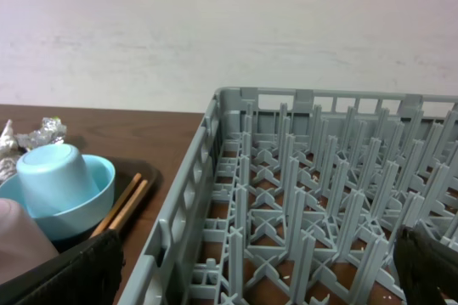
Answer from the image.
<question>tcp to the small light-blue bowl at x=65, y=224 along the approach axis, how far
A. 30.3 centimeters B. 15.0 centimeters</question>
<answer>B</answer>
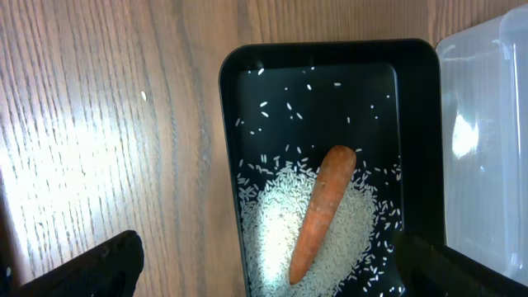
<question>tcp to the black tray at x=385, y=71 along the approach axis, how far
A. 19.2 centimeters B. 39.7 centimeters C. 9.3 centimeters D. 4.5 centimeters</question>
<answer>A</answer>
